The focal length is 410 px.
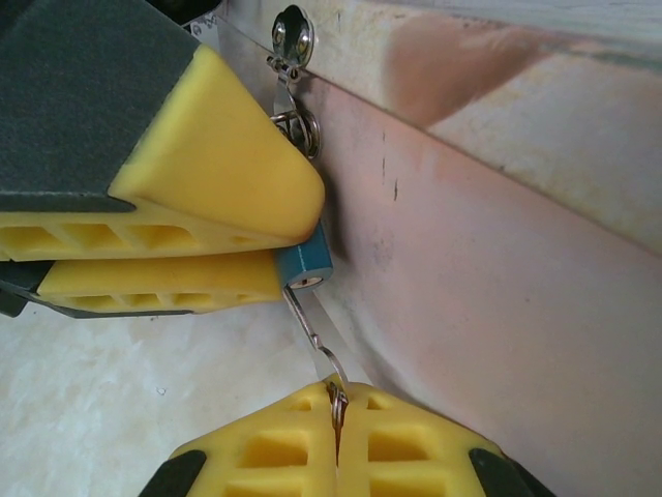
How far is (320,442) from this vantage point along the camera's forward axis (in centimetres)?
6.7

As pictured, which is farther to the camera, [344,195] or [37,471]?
[37,471]

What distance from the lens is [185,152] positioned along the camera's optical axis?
71mm

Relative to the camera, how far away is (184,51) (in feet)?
0.25

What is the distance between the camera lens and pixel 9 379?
0.27 metres

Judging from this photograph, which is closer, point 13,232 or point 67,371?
point 13,232

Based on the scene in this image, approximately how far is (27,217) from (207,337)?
18.0 centimetres

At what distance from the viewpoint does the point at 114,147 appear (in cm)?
6.7

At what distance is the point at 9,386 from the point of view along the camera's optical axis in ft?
0.86

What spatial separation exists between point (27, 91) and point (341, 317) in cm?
8.1

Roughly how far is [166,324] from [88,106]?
20.7 cm

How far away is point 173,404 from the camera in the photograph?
21.0 cm

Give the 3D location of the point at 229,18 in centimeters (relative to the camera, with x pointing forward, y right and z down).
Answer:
(15.1, -3.8, -8.8)

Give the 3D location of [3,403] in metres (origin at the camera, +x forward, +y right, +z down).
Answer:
(0.252, -0.205, 0.094)

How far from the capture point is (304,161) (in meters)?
0.09

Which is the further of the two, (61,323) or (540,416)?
(61,323)
